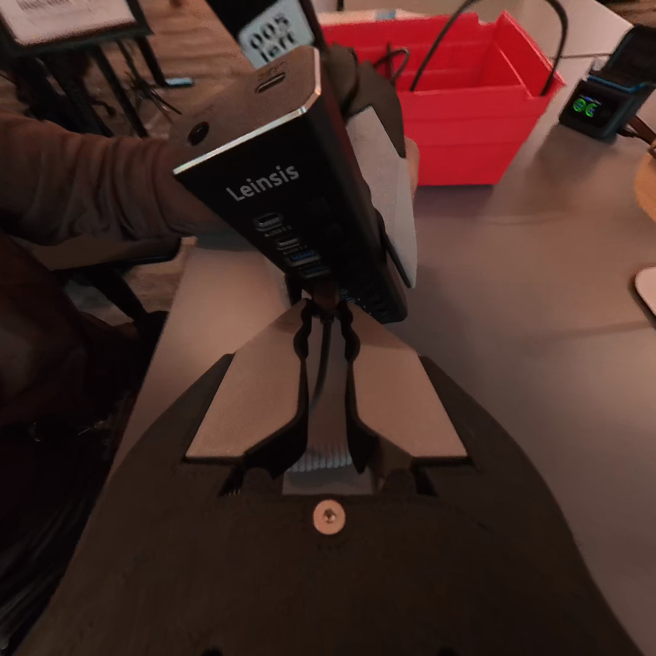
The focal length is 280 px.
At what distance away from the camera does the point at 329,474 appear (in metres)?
0.199

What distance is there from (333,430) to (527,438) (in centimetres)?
14.3

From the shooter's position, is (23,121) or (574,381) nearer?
(574,381)

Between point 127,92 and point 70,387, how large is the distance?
287.4 centimetres

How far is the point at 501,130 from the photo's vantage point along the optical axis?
282 mm

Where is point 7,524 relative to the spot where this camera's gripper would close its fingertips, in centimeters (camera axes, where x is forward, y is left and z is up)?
(9.6, 28.9, -19.2)

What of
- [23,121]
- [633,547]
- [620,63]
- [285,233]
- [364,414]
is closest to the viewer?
[364,414]

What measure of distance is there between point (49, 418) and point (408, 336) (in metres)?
0.366

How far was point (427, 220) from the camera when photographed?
321 mm

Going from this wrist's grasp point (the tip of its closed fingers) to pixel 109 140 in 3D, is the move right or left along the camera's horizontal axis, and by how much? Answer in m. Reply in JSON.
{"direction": "left", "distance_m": 0.231}

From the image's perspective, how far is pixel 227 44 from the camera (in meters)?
2.858

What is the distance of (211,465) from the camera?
62 mm

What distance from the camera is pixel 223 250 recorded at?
319 millimetres

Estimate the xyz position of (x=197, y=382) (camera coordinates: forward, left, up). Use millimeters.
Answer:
(83, 39, -17)

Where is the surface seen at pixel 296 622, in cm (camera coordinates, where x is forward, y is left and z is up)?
(3.9, 0.4, -4.1)

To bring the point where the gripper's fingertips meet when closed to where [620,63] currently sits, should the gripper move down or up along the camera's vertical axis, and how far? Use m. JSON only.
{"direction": "up", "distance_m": 0.331}

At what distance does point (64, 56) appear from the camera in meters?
1.793

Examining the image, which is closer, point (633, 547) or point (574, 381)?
point (633, 547)

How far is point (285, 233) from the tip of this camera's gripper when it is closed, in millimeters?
58

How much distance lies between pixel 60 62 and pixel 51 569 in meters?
2.518

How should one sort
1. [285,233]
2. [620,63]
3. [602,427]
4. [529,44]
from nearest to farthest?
[285,233], [602,427], [529,44], [620,63]

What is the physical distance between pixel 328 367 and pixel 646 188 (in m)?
0.280

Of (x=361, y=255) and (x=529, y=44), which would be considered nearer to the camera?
(x=361, y=255)

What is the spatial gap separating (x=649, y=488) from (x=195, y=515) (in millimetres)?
281

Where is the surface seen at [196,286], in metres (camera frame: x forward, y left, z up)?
(0.294, 0.140, 0.045)

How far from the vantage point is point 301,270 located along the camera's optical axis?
0.412 feet

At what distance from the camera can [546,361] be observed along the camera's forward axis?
23.0 centimetres
